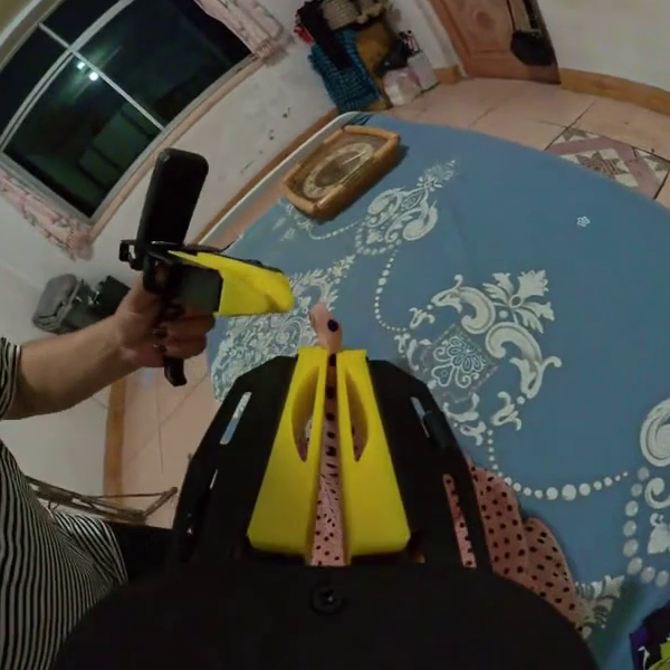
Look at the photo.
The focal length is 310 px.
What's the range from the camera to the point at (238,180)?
The camera is 3632 mm from the point at (238,180).
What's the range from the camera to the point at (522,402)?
The camera is 425 mm from the point at (522,402).
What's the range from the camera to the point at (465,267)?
The camera is 598 mm from the point at (465,267).
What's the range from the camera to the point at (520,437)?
The camera is 403 mm from the point at (520,437).
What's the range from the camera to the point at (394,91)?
The camera is 2815 mm from the point at (394,91).
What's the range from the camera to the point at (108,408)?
The camera is 2931 mm from the point at (108,408).
